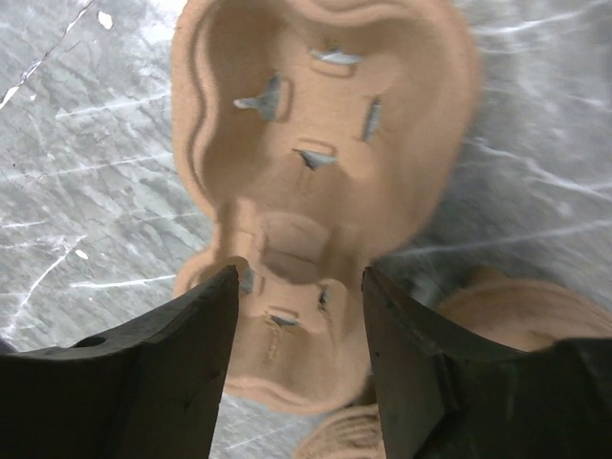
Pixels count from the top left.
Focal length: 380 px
sensor-to-point at (403, 51) distance (cm): 13.8
farther from camera (the point at (379, 101) vs the point at (201, 395)): point at (379, 101)
estimated depth of the point at (134, 339) (cm): 7.6
est. distance the point at (397, 123) to the point at (134, 339) (cm): 11.6
the point at (295, 163) depth (from camera) (cm): 18.2
the point at (509, 295) camera range (cm): 15.0
distance from camera to the point at (397, 123) (cm): 14.5
distance between the point at (509, 295) and the point at (295, 163) (cm): 10.9
